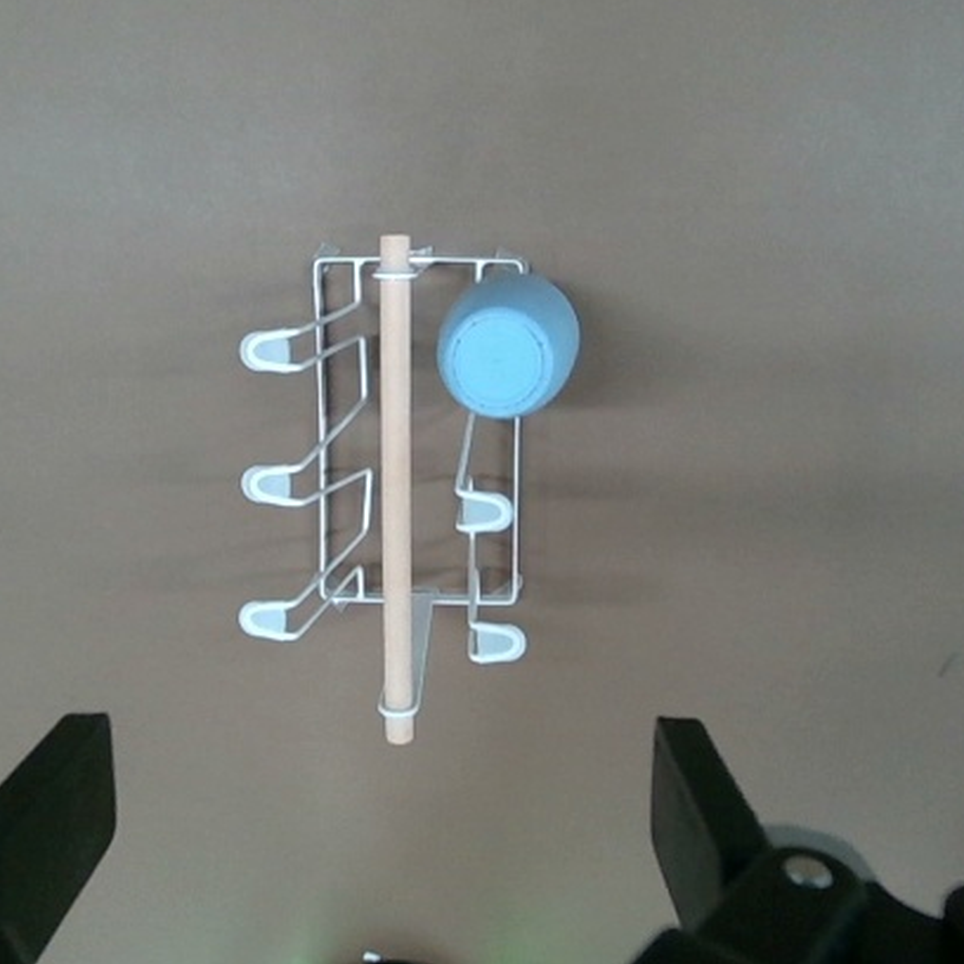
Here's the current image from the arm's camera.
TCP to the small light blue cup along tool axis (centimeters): 27.4
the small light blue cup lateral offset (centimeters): right: 4.2
